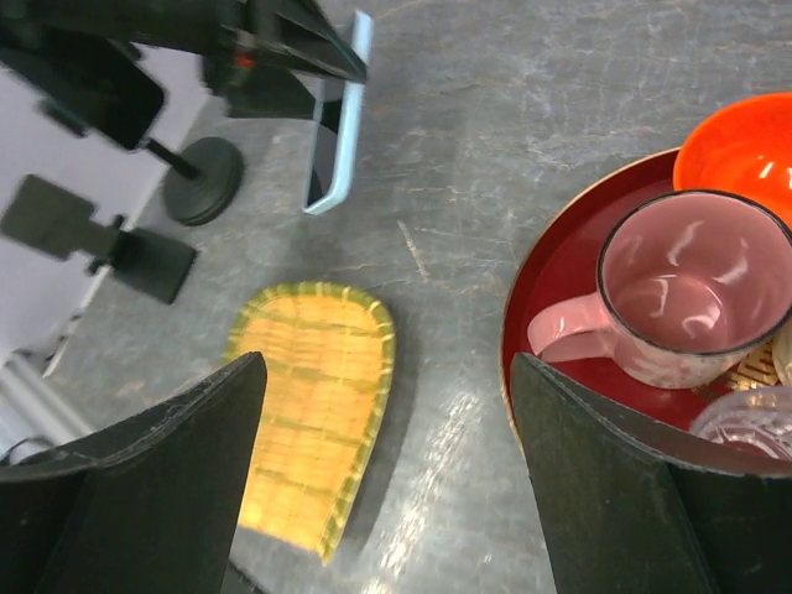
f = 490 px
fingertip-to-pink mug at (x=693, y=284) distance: 0.261 meters
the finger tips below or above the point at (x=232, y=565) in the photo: above
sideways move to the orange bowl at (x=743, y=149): right by 0.233 meters
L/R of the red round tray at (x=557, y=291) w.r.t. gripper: right
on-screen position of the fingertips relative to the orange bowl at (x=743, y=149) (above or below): below
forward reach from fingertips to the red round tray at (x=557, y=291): 0.161 meters
